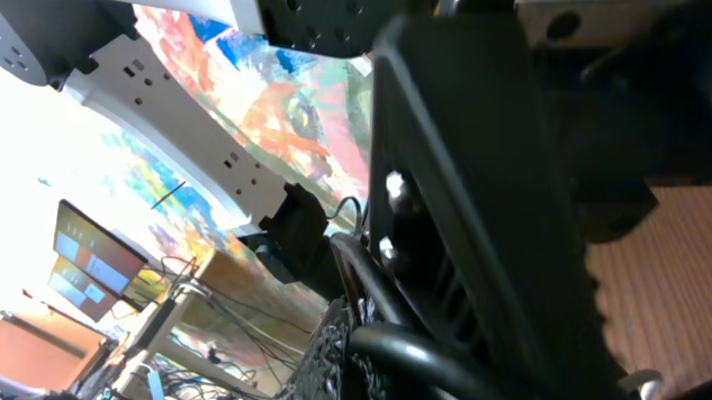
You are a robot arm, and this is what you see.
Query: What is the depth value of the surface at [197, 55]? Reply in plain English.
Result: The camera is separated from the surface at [197, 55] by 946 millimetres.
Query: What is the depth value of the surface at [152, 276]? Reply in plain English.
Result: The camera is separated from the surface at [152, 276] by 1584 millimetres.
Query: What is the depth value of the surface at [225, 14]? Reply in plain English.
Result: The camera is separated from the surface at [225, 14] by 159 millimetres.
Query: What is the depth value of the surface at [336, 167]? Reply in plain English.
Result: The camera is separated from the surface at [336, 167] by 1085 millimetres.
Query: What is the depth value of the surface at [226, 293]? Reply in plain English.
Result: The camera is separated from the surface at [226, 293] by 1507 millimetres.
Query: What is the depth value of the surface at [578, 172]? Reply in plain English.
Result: The camera is separated from the surface at [578, 172] by 88 millimetres.
